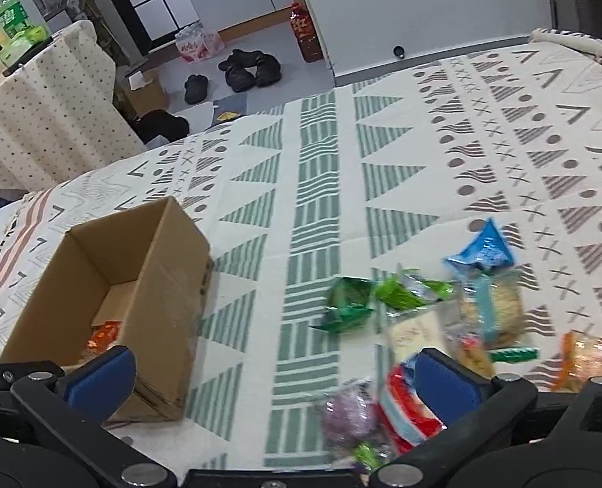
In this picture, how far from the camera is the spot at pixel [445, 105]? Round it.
52 centimetres
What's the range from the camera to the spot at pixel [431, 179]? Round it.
44 centimetres
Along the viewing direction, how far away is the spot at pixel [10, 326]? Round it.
53 centimetres
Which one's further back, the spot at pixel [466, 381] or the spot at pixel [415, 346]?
the spot at pixel [415, 346]
